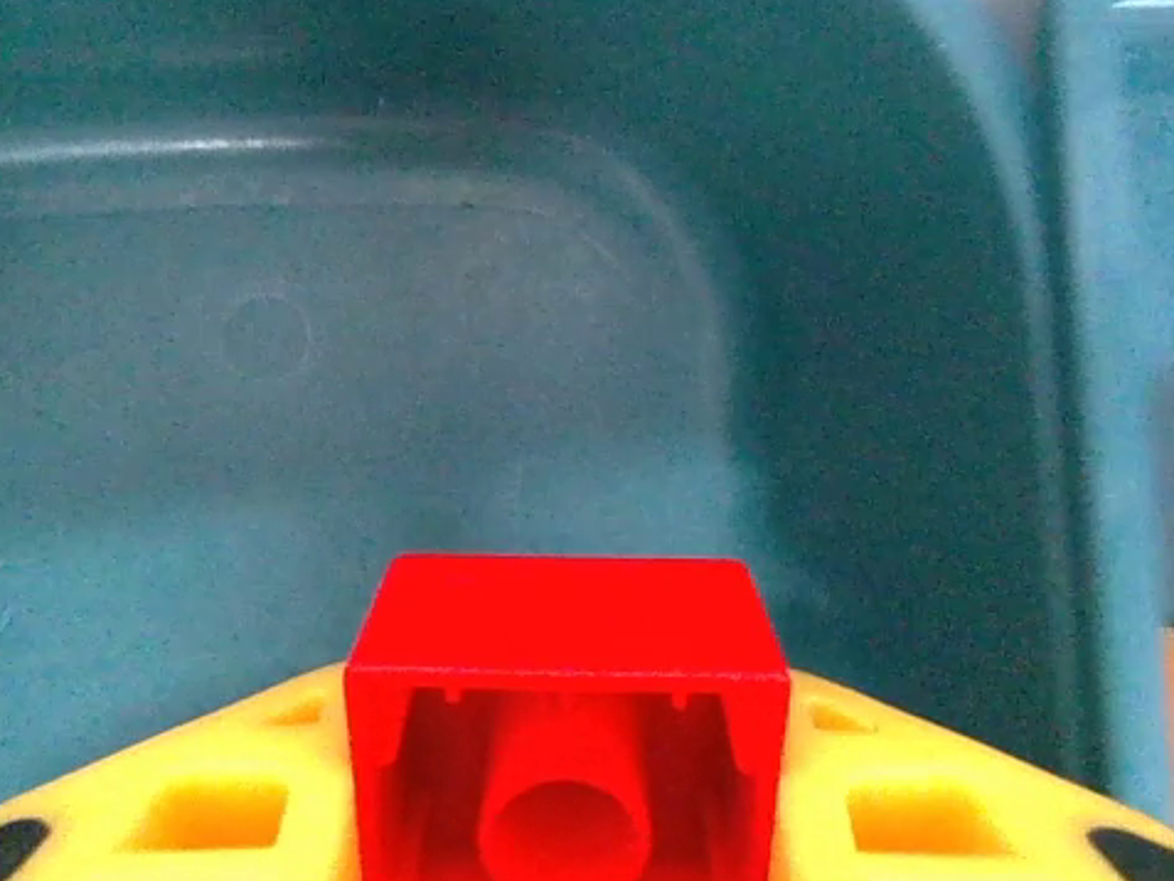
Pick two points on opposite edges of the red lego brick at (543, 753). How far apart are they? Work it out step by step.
Actual size ≈ 3.0 cm
Opposite edges: (353, 753), (781, 753)
Size in the image = 781 − 353 = 428 px
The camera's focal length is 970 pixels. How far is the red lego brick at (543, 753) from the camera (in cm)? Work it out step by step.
Distance from the camera = focal length × actual size / size in the image = 970 × 3.0 / 428 = 6.8 cm
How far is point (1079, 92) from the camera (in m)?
0.086
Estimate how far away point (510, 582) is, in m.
0.079
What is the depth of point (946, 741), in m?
0.075
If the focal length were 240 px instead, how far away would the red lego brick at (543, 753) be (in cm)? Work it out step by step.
Distance from the camera = focal length × actual size / size in the image = 240 × 3.0 / 428 = 1.7 cm
